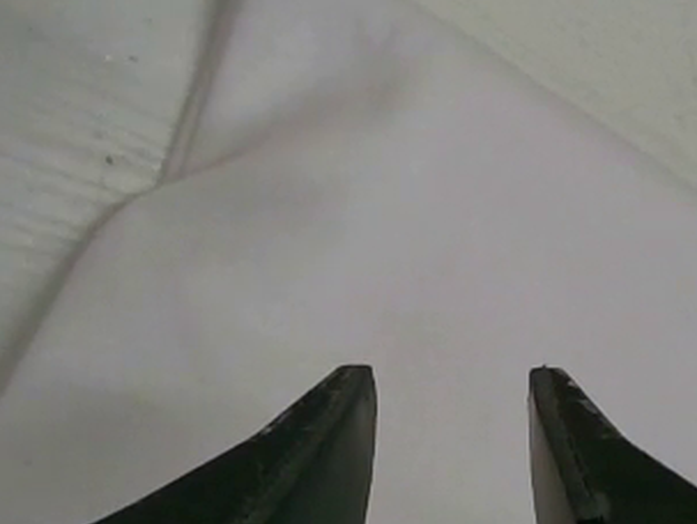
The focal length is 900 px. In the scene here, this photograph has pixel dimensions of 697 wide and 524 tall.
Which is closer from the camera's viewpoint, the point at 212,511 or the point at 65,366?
the point at 212,511

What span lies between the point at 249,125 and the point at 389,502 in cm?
10.3

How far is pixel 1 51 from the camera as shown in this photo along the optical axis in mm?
198

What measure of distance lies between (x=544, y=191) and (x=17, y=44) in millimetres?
145

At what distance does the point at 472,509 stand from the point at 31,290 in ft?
0.421

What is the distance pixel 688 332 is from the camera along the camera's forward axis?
29.2cm

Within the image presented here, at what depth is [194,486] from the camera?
0.097 metres

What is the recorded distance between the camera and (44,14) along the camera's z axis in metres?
0.202

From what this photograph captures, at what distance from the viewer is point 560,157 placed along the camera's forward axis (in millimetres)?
269

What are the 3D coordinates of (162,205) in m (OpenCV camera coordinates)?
(-0.041, -0.013, 0.212)

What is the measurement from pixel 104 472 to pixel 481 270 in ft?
0.368

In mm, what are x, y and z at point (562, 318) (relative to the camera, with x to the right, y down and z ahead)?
(65, 17, 266)

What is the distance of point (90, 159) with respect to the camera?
20.5 centimetres

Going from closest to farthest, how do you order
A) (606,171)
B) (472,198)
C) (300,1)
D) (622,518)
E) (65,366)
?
(622,518) → (65,366) → (300,1) → (472,198) → (606,171)

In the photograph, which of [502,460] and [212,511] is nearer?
[212,511]

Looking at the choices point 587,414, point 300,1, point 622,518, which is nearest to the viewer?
point 622,518

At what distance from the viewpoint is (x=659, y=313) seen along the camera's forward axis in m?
0.285

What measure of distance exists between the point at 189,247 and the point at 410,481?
8.5 centimetres

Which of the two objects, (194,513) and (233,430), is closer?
(194,513)

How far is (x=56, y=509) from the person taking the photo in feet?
0.648

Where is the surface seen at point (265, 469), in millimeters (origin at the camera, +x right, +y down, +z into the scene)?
(-9, 23, 100)

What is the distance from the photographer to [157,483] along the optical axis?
8.17 inches

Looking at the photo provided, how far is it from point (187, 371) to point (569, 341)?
0.383ft
